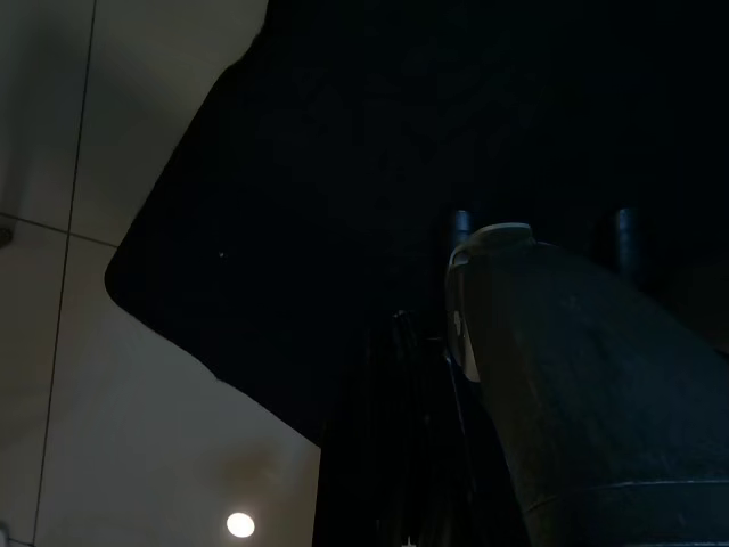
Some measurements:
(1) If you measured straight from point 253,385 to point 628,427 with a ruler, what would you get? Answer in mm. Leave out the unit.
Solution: 637
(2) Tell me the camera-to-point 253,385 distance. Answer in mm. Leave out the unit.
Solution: 677
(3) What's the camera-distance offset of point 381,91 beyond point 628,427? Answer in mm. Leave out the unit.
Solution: 448
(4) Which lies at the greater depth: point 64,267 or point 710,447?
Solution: point 64,267
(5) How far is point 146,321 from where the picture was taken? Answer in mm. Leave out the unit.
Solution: 686
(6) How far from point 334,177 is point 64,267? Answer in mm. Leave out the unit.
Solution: 462
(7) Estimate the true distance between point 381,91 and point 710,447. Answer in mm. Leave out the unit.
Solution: 520
